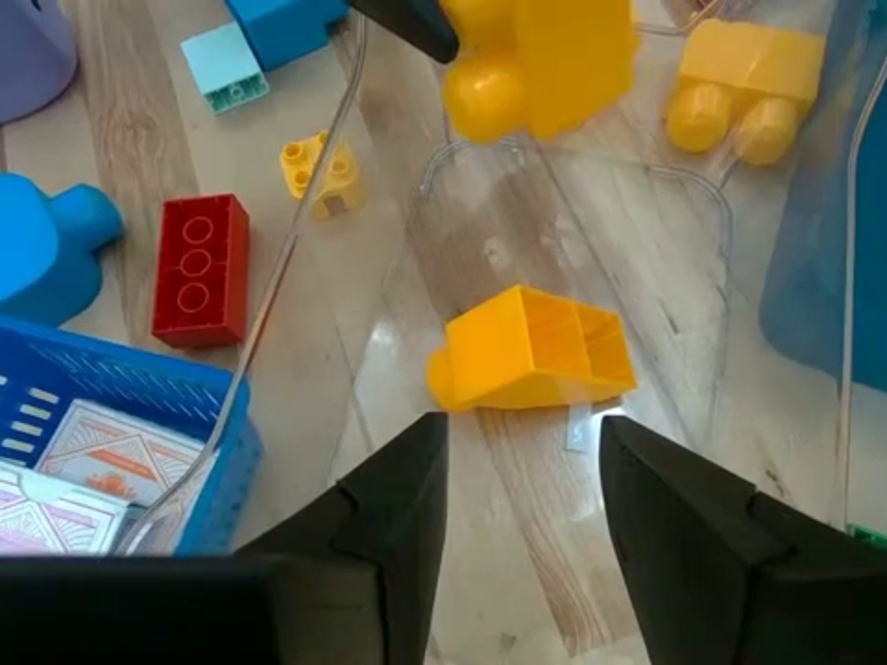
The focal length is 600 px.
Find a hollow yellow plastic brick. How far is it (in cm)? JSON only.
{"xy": [533, 353], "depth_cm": 19.6}
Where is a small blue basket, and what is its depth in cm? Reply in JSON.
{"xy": [8, 370], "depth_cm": 22.4}
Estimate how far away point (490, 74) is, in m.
0.164
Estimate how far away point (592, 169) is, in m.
0.292
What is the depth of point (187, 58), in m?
0.305
